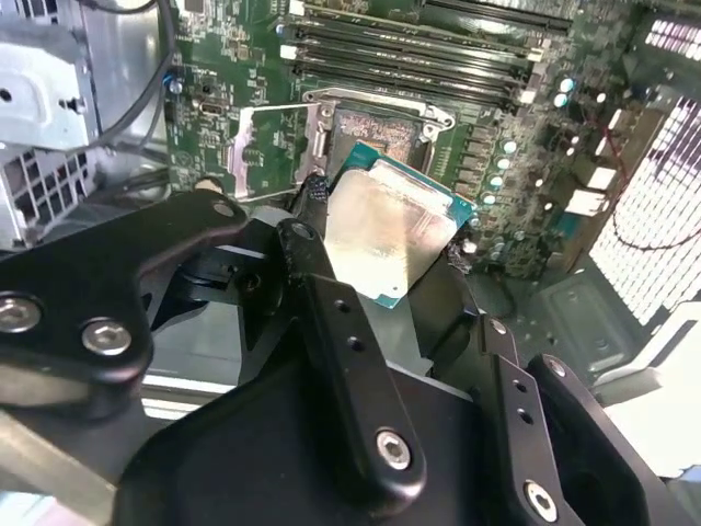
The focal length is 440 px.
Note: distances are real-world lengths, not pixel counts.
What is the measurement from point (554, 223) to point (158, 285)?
0.32 m

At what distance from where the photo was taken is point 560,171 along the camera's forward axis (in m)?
0.31

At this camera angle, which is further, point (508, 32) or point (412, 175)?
point (508, 32)

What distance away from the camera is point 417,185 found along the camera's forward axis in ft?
0.45

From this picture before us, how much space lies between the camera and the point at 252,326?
106mm

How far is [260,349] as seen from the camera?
9.9 cm

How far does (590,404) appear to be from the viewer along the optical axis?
0.10 meters

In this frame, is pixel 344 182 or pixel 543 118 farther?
pixel 543 118

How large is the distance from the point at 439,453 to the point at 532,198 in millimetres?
289

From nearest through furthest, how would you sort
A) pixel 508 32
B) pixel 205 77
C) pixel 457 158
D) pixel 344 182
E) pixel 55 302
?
1. pixel 55 302
2. pixel 344 182
3. pixel 508 32
4. pixel 205 77
5. pixel 457 158

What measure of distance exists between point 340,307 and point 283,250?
0.02m

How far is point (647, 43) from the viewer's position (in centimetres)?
24.6

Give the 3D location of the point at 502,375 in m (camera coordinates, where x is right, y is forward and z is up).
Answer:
(0.033, 0.092, -0.024)

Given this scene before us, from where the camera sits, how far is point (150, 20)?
27.2cm

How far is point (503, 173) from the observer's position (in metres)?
0.31

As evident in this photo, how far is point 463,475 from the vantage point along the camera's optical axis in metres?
0.07

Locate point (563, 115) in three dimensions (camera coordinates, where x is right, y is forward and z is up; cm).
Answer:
(14.3, 28.8, 9.7)

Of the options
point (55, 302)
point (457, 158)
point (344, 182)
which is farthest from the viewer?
point (457, 158)

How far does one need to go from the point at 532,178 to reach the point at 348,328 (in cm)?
27.4

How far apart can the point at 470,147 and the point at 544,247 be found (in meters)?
0.10

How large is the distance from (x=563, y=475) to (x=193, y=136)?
292mm

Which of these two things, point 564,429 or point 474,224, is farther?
point 474,224

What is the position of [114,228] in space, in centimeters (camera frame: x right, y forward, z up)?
(-4.3, 7.9, 0.6)
